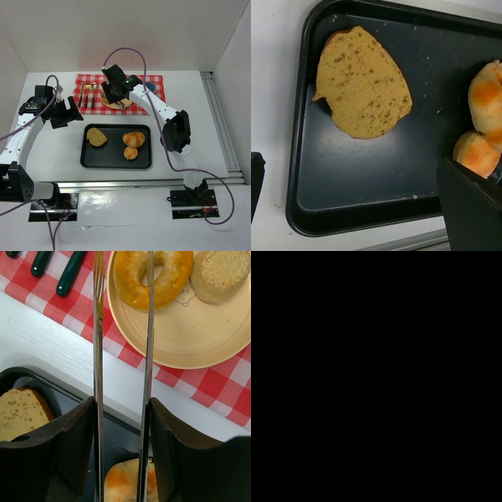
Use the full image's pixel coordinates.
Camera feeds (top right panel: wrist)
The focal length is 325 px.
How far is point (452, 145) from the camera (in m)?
0.411
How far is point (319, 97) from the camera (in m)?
0.286
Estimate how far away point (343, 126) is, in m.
0.305
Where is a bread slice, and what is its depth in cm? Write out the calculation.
Location: (361, 83)
Edges: (330, 111), (389, 55)
Size in pixels = √((389 − 330)² + (111 − 55)²) = 81 px
Physical size ≈ 7.5 cm
Distance from the camera = focal length × physical size ÷ size in pixels = 325 × 7.5 ÷ 81 = 30.1 cm
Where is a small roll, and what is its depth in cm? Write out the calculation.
Location: (476, 153)
Edges: (456, 141), (496, 165)
Size in pixels = √((496 − 456)² + (165 − 141)²) = 47 px
Physical size ≈ 6.1 cm
Distance from the camera = focal length × physical size ÷ size in pixels = 325 × 6.1 ÷ 47 = 42.2 cm
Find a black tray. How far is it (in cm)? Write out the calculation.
Location: (370, 197)
Edges: (399, 222), (438, 11)
Size in pixels = √((438 − 399)² + (222 − 11)²) = 215 px
Physical size ≈ 23.9 cm
Distance from the camera = focal length × physical size ÷ size in pixels = 325 × 23.9 ÷ 215 = 36.1 cm
